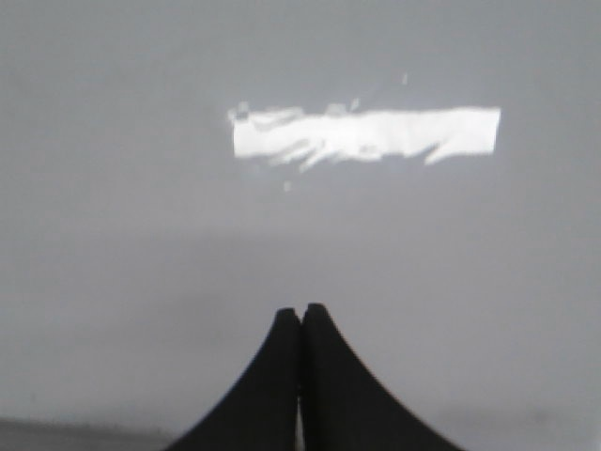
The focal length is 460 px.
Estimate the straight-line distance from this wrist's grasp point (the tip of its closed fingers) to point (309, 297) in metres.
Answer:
0.055

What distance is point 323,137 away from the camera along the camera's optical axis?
18.7 cm

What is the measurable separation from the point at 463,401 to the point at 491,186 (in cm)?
8.1

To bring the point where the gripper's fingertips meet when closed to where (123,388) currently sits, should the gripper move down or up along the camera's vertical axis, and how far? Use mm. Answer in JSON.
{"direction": "down", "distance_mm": 29}

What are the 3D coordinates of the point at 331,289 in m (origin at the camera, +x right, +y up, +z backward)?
(0.010, -0.028, -0.173)

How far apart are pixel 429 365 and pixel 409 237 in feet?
0.154

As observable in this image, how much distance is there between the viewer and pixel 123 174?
0.185 m

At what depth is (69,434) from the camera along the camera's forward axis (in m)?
0.156

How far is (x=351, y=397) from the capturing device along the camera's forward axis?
2.93 inches

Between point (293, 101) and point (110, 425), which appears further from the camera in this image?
point (293, 101)

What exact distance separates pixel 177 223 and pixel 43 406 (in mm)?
77

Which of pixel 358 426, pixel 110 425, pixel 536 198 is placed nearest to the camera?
pixel 358 426

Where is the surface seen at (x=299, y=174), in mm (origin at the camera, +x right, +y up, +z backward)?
(-2, 17, -184)

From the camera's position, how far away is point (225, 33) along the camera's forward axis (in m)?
0.199

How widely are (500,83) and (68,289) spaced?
18.9cm

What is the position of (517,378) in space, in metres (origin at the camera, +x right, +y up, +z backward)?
(0.076, -0.058, -0.165)

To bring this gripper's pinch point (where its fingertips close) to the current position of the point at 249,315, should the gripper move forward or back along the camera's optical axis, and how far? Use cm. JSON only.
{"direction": "forward", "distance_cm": 5.3}

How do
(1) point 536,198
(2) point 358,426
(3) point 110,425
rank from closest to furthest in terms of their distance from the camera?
1. (2) point 358,426
2. (3) point 110,425
3. (1) point 536,198

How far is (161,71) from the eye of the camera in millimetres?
196

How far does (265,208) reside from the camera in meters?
0.181

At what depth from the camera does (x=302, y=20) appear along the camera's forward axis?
19.9 centimetres

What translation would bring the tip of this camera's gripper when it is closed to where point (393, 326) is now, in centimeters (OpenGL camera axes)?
(3.2, -0.9, -5.2)

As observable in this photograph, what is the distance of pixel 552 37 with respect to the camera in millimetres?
194

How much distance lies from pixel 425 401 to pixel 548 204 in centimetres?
8.8

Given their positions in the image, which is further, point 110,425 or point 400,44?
point 400,44

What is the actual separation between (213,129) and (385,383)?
119 millimetres
